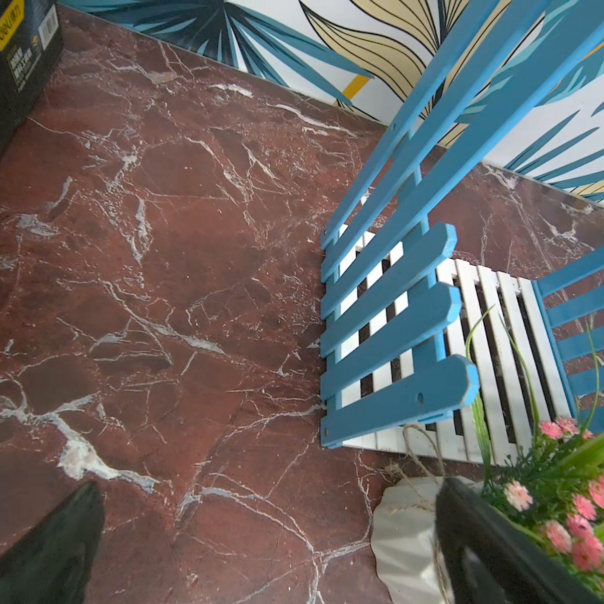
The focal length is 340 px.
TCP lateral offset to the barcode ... 21.2 centimetres left
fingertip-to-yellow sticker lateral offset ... 20.7 centimetres left
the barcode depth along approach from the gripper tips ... 34.4 centimetres
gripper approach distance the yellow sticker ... 26.2 centimetres
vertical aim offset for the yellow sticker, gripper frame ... 14.5 centimetres up
